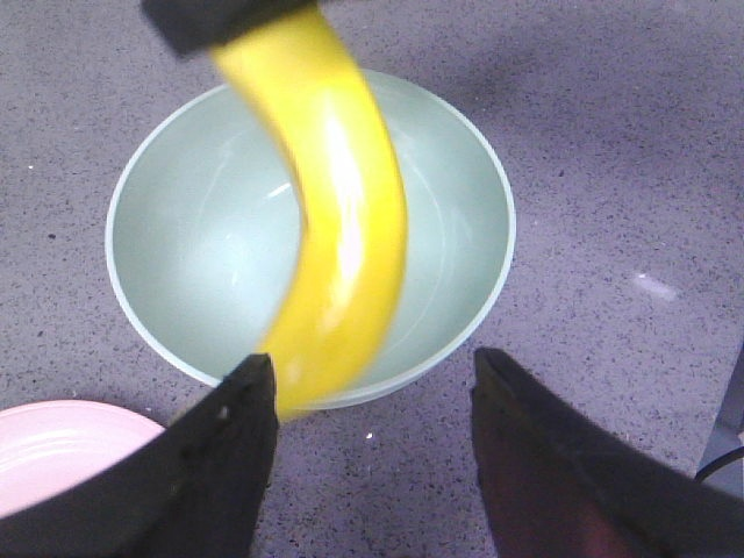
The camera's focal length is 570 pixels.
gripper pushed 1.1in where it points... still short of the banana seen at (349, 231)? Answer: Yes.
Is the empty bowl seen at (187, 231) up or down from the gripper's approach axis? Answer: The gripper should go down.
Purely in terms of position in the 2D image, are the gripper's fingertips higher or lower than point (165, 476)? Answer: In the 2D image, the gripper's fingertips appear higher than point (165, 476).
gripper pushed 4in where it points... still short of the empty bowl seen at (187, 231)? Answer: Yes.
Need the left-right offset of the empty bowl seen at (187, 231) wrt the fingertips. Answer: From here, 99mm left.
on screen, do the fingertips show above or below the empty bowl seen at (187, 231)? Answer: The fingertips appear below the empty bowl seen at (187, 231) in the 2D image.
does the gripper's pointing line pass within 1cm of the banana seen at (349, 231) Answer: No.
